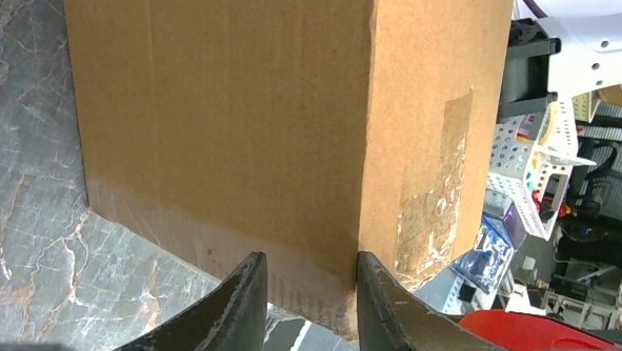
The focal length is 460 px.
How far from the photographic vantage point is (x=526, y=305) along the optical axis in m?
1.036

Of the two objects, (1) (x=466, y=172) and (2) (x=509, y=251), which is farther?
(2) (x=509, y=251)

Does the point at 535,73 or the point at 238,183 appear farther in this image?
the point at 535,73

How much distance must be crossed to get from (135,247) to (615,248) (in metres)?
4.440

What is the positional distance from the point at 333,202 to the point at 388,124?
29mm

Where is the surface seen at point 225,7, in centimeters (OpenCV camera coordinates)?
(-2.8, -5.5, 15.4)

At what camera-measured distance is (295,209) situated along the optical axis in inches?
5.95

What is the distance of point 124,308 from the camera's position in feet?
0.976

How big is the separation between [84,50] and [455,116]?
180mm

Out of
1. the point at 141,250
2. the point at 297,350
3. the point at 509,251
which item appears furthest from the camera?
the point at 509,251

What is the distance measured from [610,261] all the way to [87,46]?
14.809 feet

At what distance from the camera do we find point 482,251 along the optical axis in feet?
2.460

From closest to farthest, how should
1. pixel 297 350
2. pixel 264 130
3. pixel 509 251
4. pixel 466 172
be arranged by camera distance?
pixel 264 130
pixel 466 172
pixel 297 350
pixel 509 251

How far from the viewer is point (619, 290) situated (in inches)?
160.82

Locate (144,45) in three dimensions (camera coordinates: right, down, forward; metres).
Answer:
(-0.069, -0.054, 0.192)

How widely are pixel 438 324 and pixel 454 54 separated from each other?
11.2 cm

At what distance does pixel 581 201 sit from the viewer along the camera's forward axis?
12.081 ft

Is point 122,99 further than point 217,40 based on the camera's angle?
Yes

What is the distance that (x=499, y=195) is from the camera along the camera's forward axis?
2.441 ft

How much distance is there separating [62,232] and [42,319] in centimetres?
5.2

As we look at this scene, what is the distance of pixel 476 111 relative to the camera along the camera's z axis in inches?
7.70

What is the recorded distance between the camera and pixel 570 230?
3991mm

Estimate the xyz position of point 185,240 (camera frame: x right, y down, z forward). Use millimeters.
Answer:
(-54, 28, 197)
